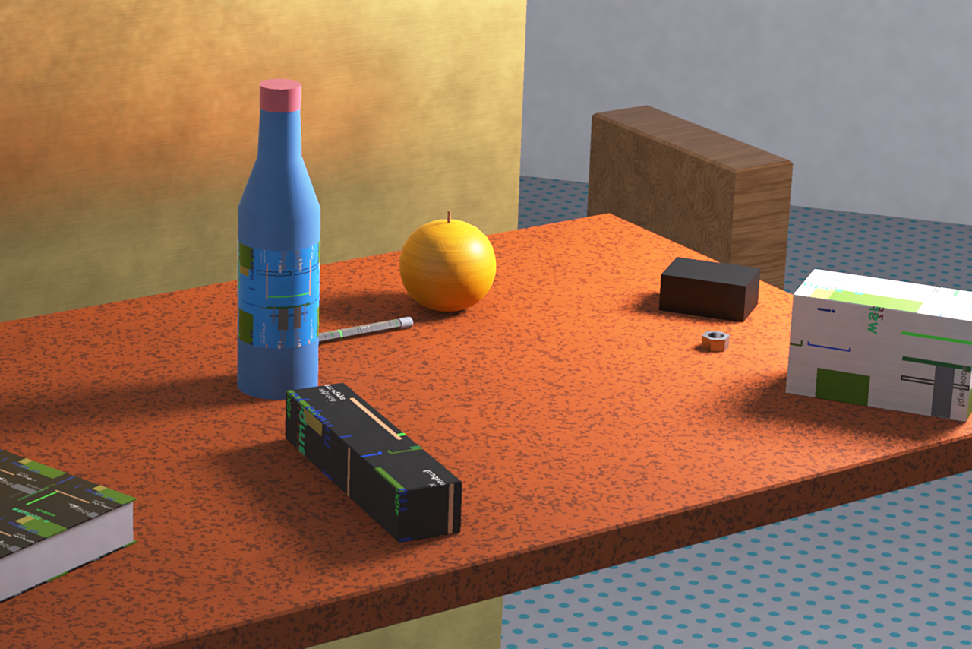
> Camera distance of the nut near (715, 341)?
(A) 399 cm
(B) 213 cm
(B) 213 cm
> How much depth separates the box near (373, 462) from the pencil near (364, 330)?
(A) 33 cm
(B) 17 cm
(A) 33 cm
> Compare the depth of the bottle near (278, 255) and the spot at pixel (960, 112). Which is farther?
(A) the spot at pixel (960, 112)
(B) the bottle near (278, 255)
(A) the spot at pixel (960, 112)
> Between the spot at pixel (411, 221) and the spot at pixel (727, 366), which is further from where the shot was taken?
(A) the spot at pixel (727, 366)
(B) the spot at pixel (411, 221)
(B) the spot at pixel (411, 221)
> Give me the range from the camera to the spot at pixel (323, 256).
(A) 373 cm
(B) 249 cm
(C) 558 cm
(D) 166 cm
(B) 249 cm
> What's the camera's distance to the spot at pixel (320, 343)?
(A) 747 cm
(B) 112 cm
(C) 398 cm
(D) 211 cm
(D) 211 cm
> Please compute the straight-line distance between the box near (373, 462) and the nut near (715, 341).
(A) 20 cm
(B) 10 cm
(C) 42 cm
(C) 42 cm
